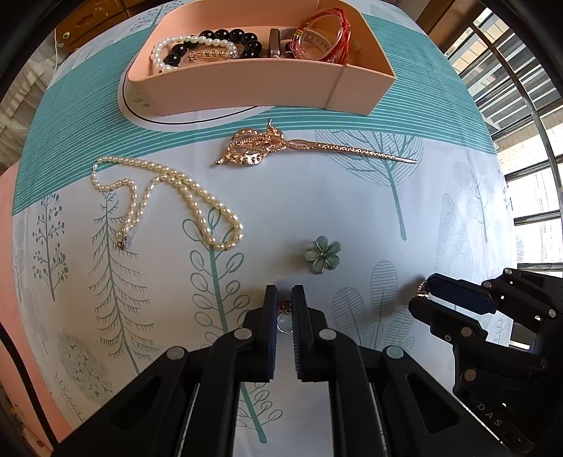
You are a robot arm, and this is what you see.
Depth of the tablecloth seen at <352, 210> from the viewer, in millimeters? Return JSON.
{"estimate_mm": 137}

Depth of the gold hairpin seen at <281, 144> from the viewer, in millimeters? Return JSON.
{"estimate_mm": 130}

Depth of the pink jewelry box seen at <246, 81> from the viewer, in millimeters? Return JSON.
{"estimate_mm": 109}

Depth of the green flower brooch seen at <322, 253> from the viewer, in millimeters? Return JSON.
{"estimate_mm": 123}

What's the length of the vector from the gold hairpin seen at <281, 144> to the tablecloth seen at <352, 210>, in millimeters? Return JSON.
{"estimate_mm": 63}

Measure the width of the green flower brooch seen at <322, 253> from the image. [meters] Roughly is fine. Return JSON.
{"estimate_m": 0.02}

